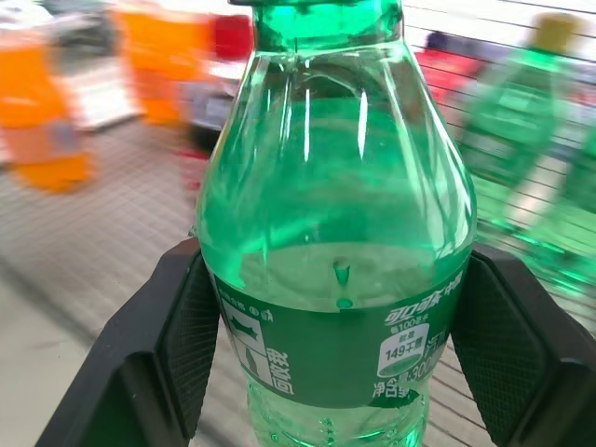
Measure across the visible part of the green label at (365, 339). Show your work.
True size ≈ 4.6 cm
Edges: (233, 344), (447, 337)
Size in pixels = √((447 − 233)² + (344 − 337)²) = 214 px
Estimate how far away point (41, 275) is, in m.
0.252
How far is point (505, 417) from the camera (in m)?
0.066
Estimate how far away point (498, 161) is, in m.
0.237
